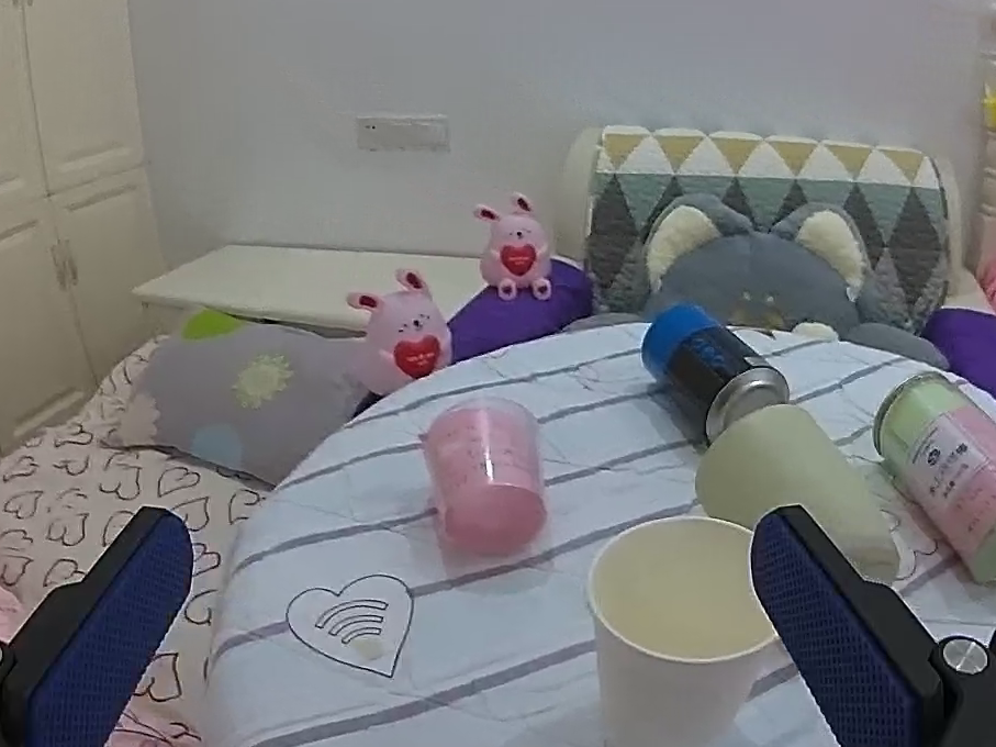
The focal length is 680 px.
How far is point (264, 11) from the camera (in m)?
1.546
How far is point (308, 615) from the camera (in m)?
0.304
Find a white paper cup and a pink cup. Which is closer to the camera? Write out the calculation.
White paper cup: pixel (686, 632), depth ~ 24.1 cm
Pink cup: pixel (479, 448), depth ~ 34.8 cm
Depths: 24.1 < 34.8
Closer to the camera: white paper cup
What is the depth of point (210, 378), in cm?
120.7
